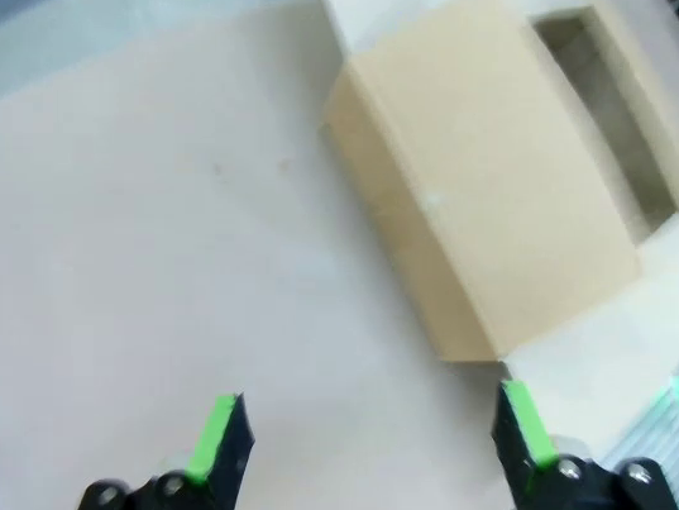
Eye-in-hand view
Q: So how far away from us is the point at (291,33) in this picture?
A: ~43.2 cm
Q: So how far away from us is the point at (220,260) in this picture?
A: ~37.4 cm
Q: So how far away from us is the point at (244,47) in this picture?
A: ~41.7 cm
Q: So how far away from us is the point at (330,61) in this picture?
A: ~43.5 cm
Q: So how far away from us is the point at (516,115) in this picture?
A: ~29.3 cm
Q: So how far away from us is the point at (271,281) in this picture?
A: ~38.1 cm
